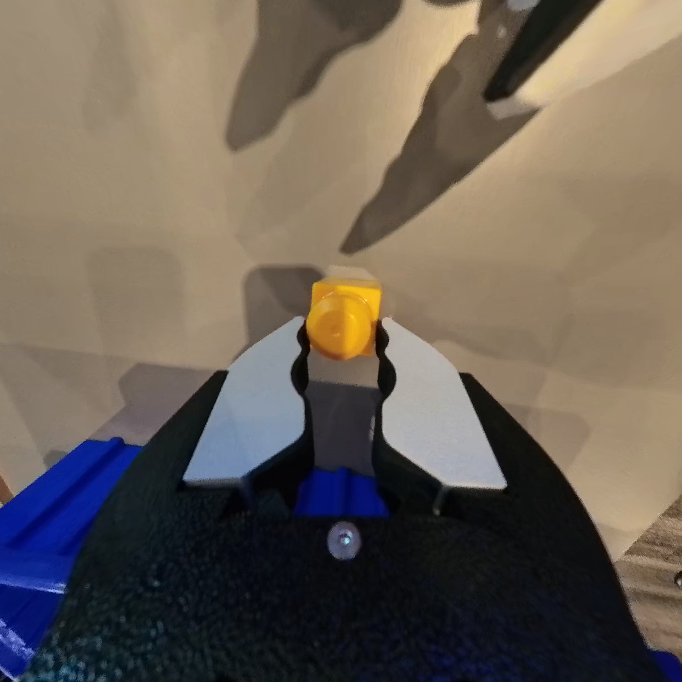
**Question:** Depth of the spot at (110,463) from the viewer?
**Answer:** Its depth is about 22.4cm.

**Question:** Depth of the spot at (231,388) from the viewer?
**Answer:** Its depth is about 8.6cm.

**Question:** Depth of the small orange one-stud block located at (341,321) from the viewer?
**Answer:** Its depth is about 11.3cm.

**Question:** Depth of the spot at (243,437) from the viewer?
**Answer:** Its depth is about 7.2cm.

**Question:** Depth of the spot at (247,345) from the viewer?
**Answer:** Its depth is about 19.0cm.

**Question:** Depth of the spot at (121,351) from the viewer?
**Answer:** Its depth is about 20.1cm.

